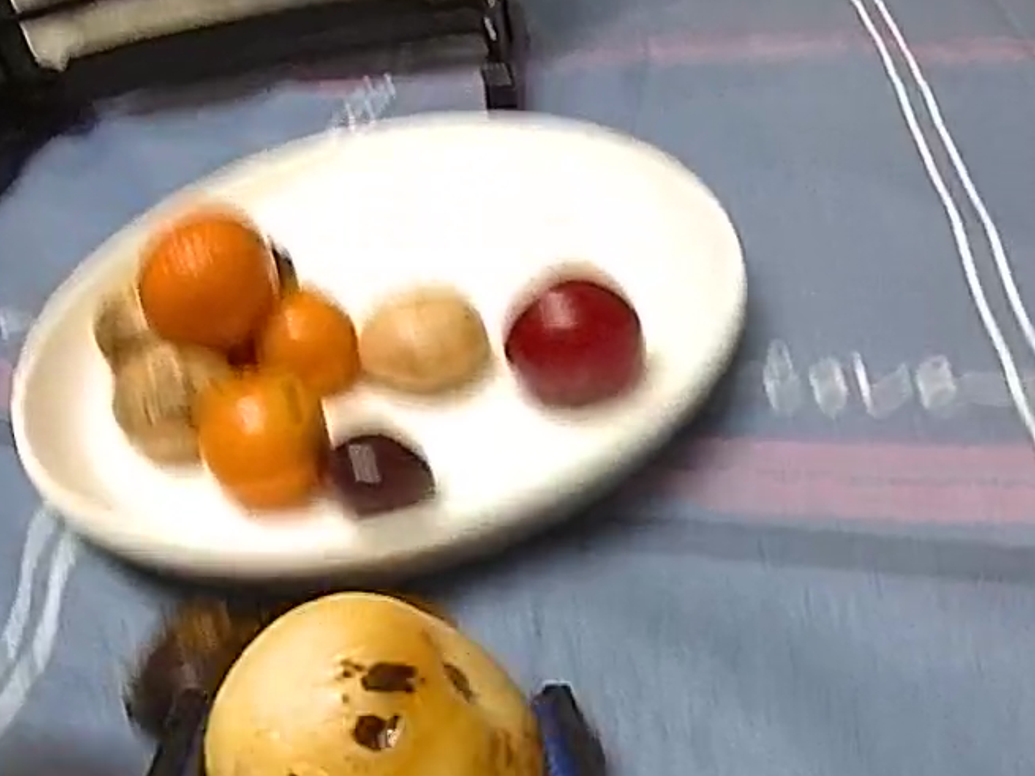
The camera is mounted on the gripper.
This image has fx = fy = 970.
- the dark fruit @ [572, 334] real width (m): 0.039
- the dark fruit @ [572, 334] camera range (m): 0.274
